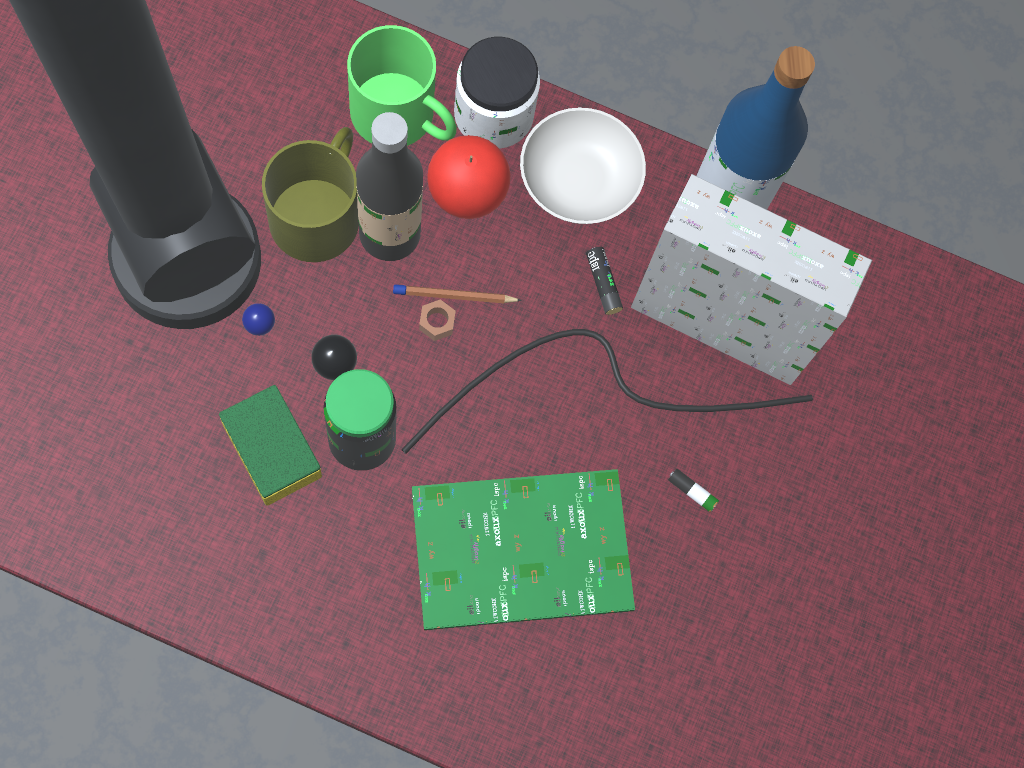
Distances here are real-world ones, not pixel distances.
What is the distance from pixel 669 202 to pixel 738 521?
0.33 m

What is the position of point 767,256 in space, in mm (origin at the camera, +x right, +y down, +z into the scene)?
(218, -109, 1374)

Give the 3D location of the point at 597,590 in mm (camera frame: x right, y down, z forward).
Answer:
(78, 189, 1475)

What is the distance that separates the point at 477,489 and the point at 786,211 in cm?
42.4

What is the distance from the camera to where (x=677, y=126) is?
257.1 centimetres

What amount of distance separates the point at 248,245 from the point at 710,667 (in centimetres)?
56.6

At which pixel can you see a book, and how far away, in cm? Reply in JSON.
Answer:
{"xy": [521, 549], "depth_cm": 148.1}

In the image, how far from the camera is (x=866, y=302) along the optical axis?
1.59 metres

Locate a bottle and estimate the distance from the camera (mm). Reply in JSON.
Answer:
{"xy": [761, 132], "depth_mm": 1392}

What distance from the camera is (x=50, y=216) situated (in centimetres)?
155.2

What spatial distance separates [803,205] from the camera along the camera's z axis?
161.2 centimetres

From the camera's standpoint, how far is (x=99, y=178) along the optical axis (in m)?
1.42

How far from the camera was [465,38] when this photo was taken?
2589 millimetres

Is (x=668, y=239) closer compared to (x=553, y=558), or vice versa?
(x=668, y=239)

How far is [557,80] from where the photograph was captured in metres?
2.58

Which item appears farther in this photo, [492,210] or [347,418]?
[492,210]

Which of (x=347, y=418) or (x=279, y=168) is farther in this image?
(x=279, y=168)

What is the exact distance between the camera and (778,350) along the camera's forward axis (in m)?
1.49

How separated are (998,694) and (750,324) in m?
0.41
